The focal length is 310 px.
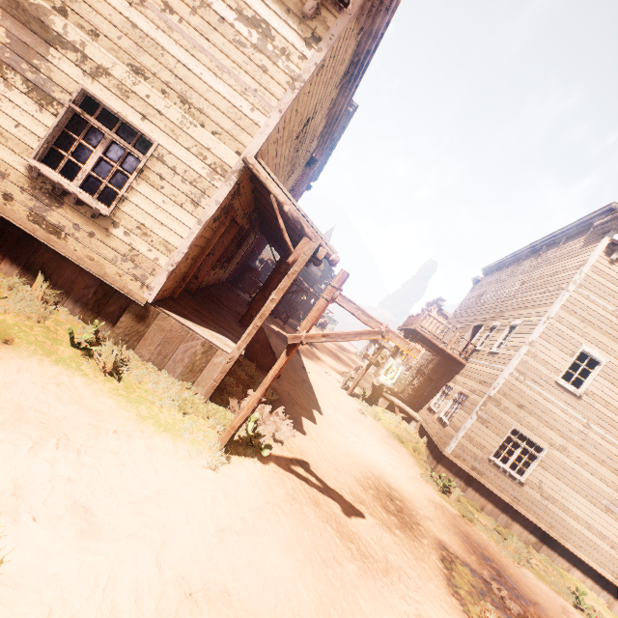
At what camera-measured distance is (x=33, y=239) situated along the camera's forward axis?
5266mm

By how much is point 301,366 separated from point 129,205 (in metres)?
10.1

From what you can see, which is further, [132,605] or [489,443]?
[489,443]

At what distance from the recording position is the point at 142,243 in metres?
5.40

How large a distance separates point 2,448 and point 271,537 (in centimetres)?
304

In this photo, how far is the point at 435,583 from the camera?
539 cm

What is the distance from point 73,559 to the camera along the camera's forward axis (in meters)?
2.40

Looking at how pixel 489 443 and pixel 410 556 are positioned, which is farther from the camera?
pixel 489 443

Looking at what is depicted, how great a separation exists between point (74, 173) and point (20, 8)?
19.5ft

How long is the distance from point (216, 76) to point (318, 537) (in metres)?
7.48

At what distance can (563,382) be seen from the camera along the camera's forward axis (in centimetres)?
1155

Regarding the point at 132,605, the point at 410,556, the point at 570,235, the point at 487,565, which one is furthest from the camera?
the point at 570,235

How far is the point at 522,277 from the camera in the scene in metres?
16.8

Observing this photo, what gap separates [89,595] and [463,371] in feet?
54.0

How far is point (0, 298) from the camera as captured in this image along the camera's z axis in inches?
182

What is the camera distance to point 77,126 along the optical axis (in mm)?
5184

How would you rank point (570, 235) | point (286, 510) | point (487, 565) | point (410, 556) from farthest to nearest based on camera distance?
point (570, 235) → point (487, 565) → point (410, 556) → point (286, 510)

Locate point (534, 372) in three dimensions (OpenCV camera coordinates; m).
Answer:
(8.59, 2.41, 11.77)

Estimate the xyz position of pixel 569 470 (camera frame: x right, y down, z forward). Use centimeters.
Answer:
(957, 595, 1136)

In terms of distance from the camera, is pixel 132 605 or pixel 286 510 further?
pixel 286 510

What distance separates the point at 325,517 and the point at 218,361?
3.22 m

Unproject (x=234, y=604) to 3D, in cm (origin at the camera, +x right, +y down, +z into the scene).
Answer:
(-70, 276, 289)

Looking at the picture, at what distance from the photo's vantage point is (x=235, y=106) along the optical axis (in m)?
5.31
